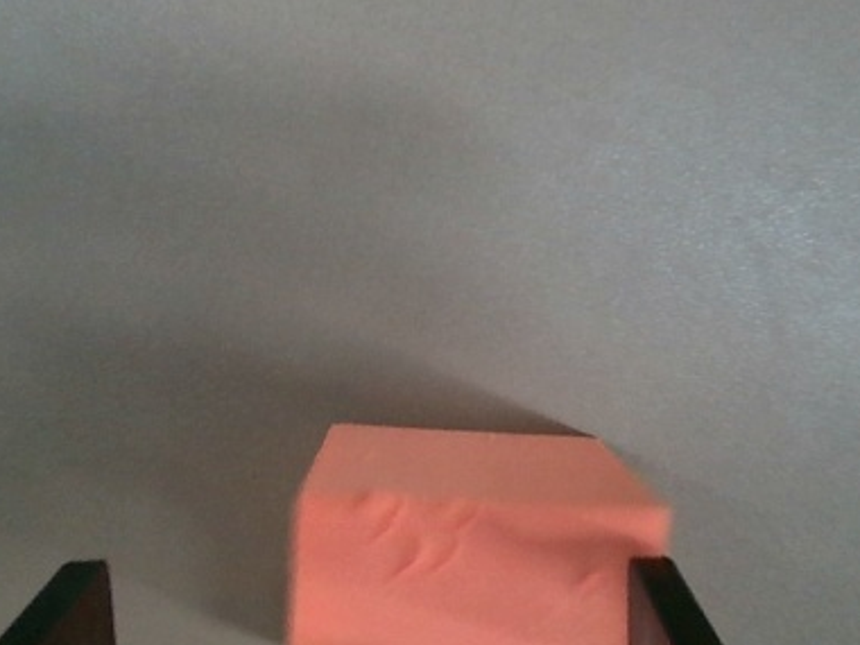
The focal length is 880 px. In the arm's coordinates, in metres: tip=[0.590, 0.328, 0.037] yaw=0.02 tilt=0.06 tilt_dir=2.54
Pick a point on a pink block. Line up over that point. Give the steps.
Pink block: pixel (456, 621)
Where the gripper would land: (371, 569)
Offset right in the picture ≈ 0.017 m
Offset up in the picture ≈ -0.001 m
Picture right, in the arm's axes = (cos(yaw), sin(yaw)) = (cos(0.02), sin(0.02)) = (1.000, 0.020)
Picture up, in the arm's axes = (-sin(yaw), cos(yaw)) = (-0.020, 1.000)
Move = offset right × picture right + offset up × picture up = 0.017 × (1.000, 0.020) + (-0.001) × (-0.020, 1.000) = (0.017, -0.001) m
Goal = tip + move = (0.590, 0.328) + (0.017, -0.001) = (0.607, 0.327) m
Distance to move = √(0.017² + (-0.001)²) = 0.017 m
Lined up to begin with (within 0.02 m)? 0.017 < 0.02, so yes
